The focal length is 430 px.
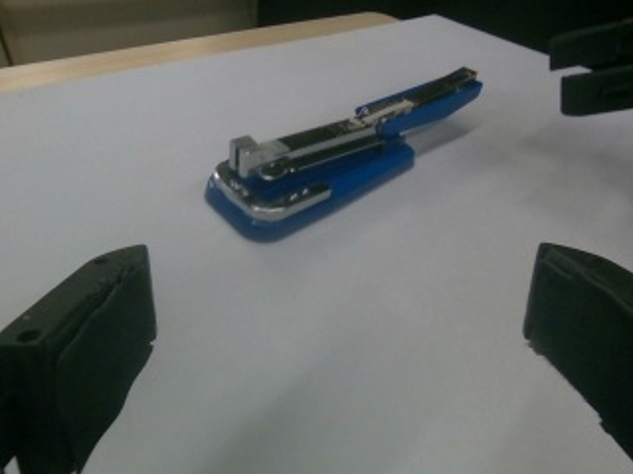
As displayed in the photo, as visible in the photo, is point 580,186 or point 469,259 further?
point 580,186

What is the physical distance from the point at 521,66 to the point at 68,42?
1323 millimetres

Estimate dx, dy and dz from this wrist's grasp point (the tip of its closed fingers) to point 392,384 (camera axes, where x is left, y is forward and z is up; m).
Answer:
(-0.025, 0.054, -0.050)

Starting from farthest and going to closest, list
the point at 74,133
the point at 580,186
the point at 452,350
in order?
1. the point at 580,186
2. the point at 74,133
3. the point at 452,350

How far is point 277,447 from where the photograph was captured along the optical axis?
0.468 ft

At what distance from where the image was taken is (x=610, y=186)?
0.303 meters

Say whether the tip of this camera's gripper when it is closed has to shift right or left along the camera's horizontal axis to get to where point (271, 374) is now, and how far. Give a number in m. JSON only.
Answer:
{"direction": "left", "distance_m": 0.021}

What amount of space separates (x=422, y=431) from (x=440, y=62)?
1.303ft

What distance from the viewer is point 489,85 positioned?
1.362 feet

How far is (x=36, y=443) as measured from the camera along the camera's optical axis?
0.195 ft

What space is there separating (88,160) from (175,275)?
0.358 ft

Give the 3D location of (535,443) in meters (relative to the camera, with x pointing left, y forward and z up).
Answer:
(-0.078, 0.157, -0.074)

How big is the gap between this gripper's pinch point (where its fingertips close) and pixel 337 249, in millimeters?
106

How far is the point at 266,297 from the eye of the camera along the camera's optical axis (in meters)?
0.189

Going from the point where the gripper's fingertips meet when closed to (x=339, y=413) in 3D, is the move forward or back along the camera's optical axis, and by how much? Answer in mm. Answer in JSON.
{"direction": "forward", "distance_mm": 42}

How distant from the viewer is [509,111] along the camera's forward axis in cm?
37.6

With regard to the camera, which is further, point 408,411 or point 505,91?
point 505,91

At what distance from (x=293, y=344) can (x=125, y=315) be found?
0.341 ft

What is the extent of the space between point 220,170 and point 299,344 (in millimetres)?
104

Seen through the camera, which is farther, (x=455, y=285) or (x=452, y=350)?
(x=455, y=285)

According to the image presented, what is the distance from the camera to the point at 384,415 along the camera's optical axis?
0.514 ft

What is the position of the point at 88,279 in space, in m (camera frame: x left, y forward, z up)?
(0.041, 0.074, -0.008)

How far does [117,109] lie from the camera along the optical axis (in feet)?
0.962

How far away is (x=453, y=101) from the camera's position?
0.996ft

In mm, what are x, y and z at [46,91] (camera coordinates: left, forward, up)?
(196, 298, 106)

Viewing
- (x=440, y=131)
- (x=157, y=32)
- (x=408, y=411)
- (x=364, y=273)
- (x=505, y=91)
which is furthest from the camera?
(x=157, y=32)

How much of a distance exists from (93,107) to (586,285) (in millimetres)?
310
